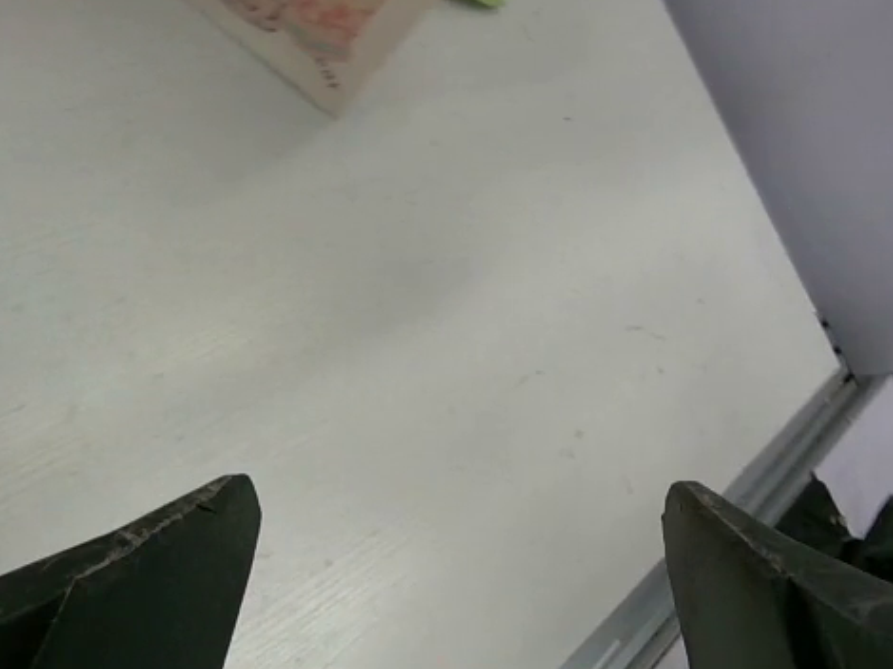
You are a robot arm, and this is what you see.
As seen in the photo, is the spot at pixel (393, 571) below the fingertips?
yes
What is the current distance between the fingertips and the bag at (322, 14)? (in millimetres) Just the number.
317
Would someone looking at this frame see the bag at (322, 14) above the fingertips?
yes
